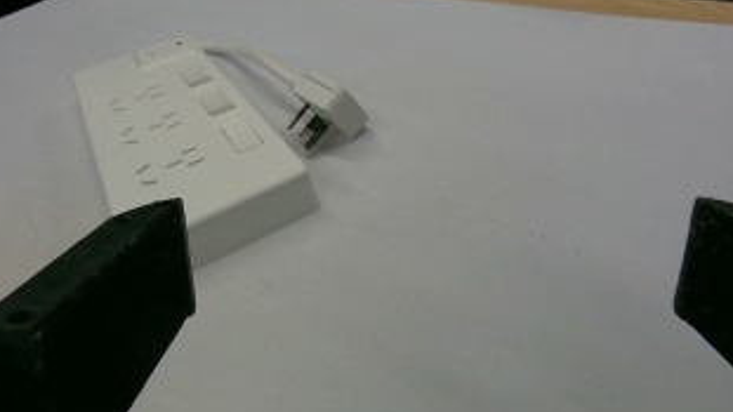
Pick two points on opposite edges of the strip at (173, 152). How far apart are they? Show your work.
Physical size ≈ 8.3 cm
Opposite edges: (105, 186), (257, 112)
Size in the image = √((257 - 105)² + (186 - 112)²) = 169 px
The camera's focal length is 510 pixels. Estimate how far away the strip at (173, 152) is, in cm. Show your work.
Depth = focal length · physical size / size in the image = 510 · 8.3 / 169 = 25.0 cm
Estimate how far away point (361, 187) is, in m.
0.257
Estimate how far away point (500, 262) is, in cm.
20.8
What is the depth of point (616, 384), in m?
0.163
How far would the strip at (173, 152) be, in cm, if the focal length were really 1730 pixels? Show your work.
Depth = focal length · physical size / size in the image = 1730 · 8.3 / 169 = 85.0 cm
